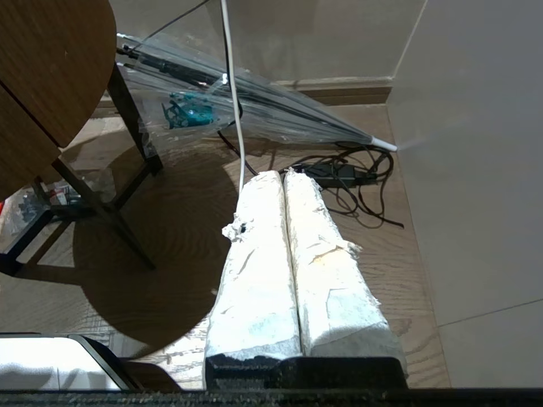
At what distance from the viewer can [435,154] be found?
2.125ft

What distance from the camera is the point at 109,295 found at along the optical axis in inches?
26.80

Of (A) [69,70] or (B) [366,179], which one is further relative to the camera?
(B) [366,179]

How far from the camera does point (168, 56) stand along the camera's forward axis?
0.691m

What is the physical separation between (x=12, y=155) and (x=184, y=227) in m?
0.479

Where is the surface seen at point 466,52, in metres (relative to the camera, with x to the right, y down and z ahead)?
(0.281, -0.218, 0.538)

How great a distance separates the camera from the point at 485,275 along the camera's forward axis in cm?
51.9

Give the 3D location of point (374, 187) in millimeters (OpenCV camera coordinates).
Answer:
(216, -32, 785)

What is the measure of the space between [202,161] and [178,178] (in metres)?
0.067

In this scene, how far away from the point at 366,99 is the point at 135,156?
1.828ft

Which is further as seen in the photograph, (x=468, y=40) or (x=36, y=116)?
(x=468, y=40)

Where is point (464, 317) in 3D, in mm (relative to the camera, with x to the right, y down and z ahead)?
(298, 178, 577)

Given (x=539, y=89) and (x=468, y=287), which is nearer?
(x=539, y=89)

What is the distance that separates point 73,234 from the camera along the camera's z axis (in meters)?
0.732

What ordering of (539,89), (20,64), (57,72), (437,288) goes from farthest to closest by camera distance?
(437,288) → (539,89) → (57,72) → (20,64)

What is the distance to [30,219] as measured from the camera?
2.355ft

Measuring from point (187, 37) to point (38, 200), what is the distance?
1.504 feet

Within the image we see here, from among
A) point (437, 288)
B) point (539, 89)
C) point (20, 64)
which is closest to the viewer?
point (20, 64)

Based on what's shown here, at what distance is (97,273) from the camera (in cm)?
69.9

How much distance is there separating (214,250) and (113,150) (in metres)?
0.345

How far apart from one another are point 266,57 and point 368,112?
28.2cm

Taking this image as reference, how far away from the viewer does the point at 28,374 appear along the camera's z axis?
0.390m

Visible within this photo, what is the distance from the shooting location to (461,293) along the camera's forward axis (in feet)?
1.917
